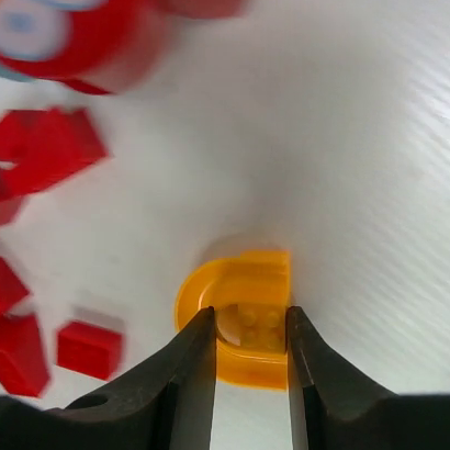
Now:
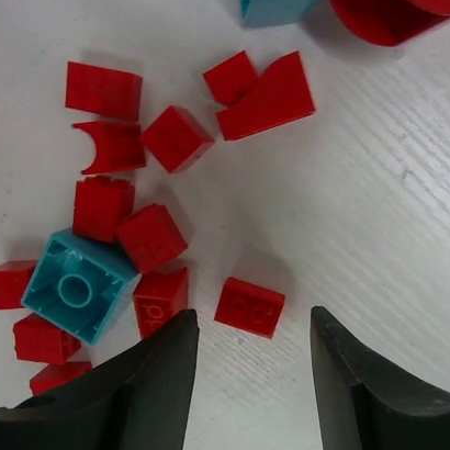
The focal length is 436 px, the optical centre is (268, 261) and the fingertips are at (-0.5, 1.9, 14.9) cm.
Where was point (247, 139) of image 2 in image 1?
[56, 190]
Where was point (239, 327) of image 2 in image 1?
[79, 369]
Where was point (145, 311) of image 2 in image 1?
out of view
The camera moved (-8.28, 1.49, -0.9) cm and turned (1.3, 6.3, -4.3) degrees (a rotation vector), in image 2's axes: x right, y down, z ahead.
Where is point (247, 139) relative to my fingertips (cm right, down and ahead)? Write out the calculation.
In image 1: (56, 190)
Lens distortion: small
With the camera's turn undone = (56, 190) rotated by (-1.3, -6.3, 4.3) degrees = (0, 178)
Parallax in x = 0 - 247 = -247 px
Pixels from centre = 0 - 268 = -268 px
Depth = (focal length × move right - pixels from centre × move ahead) / parallax = (436 × (-8.28) - (-268) × (-0.9)) / (-247) = (-3610.08 - 241.2) / (-247) = -3851.28 / (-247) = 15.6 cm
Right of the camera = (x - centre x) × depth / focal length = (247 - 268) × 15.6 / 436 = -0.8 cm
Down from the camera = (y - centre y) × depth / focal length = (139 - 261) × 15.6 / 436 = -4.4 cm
From the fingertips = (right, down, depth) - fingertips = (-0.8, -4.4, 15.6) - (-0.5, 1.9, 14.9) = (-0.3, -6.3, 0.7) cm
Would the fingertips close on that exact spot? no
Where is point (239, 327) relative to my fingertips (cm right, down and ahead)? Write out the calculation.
In image 1: (79, 369)
Lens distortion: small
With the camera's turn undone = (79, 369) rotated by (-1.3, -6.3, 4.3) degrees = (9, 369)
Parallax in x = 9 - 239 = -230 px
Pixels from centre = 9 - 268 = -259 px
Depth = (focal length × move right - pixels from centre × move ahead) / parallax = (436 × (-8.28) - (-259) × (-0.9)) / (-230) = (-3610.08 - 233.1) / (-230) = -3843.18 / (-230) = 16.7 cm
Right of the camera = (x - centre x) × depth / focal length = (239 - 268) × 16.7 / 436 = -1.1 cm
Down from the camera = (y - centre y) × depth / focal length = (327 - 261) × 16.7 / 436 = 2.5 cm
From the fingertips = (right, down, depth) - fingertips = (-1.1, 2.5, 16.7) - (-0.5, 1.9, 14.9) = (-0.6, 0.6, 1.8) cm
Would the fingertips close on that exact spot? maybe
